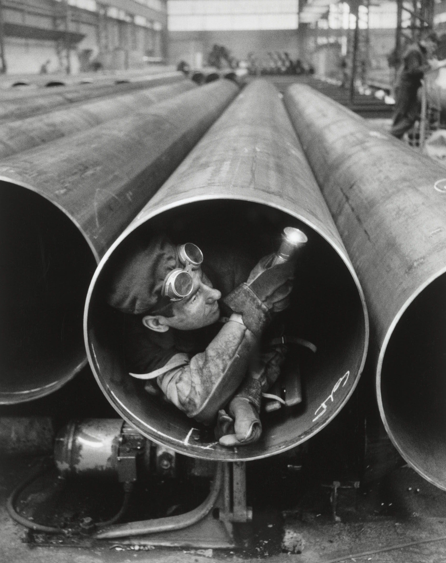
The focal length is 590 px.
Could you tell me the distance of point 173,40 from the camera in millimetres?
28787

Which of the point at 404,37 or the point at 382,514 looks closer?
the point at 382,514

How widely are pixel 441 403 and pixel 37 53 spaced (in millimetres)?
16613

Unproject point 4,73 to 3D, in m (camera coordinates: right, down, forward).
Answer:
(-4.28, -4.08, 11.59)

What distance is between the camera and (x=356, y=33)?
372 inches

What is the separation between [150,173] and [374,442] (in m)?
1.37

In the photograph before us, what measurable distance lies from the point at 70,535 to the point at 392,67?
39.4ft

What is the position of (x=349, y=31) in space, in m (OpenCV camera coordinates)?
(3.04, -5.99, 14.15)

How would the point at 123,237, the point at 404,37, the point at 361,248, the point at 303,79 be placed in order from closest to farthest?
the point at 123,237 < the point at 361,248 < the point at 404,37 < the point at 303,79

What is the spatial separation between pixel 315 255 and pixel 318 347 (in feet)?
1.33

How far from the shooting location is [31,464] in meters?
2.47

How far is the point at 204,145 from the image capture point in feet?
8.07

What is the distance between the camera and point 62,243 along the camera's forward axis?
8.27 feet

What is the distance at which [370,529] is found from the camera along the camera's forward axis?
79.5 inches

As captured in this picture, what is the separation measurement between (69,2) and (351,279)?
1813 cm

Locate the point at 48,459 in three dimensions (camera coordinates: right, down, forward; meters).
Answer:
(-0.74, 0.75, 2.50)

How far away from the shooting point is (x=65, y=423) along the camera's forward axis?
2.37 metres

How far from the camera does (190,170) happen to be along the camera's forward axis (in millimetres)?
1927

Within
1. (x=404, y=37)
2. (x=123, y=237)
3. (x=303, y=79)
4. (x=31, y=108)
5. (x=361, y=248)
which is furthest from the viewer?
(x=303, y=79)

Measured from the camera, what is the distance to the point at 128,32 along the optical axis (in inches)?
919

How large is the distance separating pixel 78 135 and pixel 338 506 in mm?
1800

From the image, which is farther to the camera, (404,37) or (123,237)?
(404,37)
